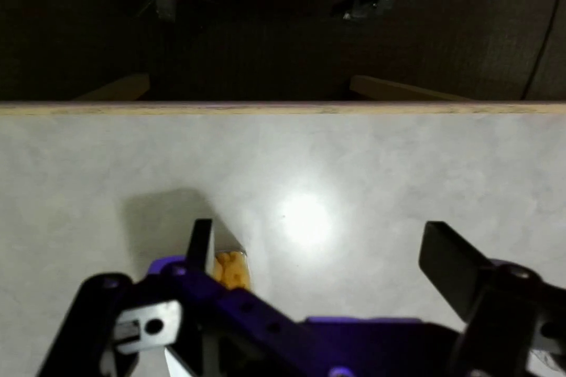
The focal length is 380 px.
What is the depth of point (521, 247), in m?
0.57
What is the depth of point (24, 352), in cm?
56.8
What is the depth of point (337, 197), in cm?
51.6
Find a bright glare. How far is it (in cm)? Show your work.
Location: (305, 213)
Endpoints: (284, 223), (328, 215)
Apparent size = sqrt((328 - 284)**2 + (223 - 215)**2) = 45 px
Physical size ~ 6.1 cm
Depth = focal length * physical size / apparent size = 380 * 6.1 / 45 = 51.5 cm
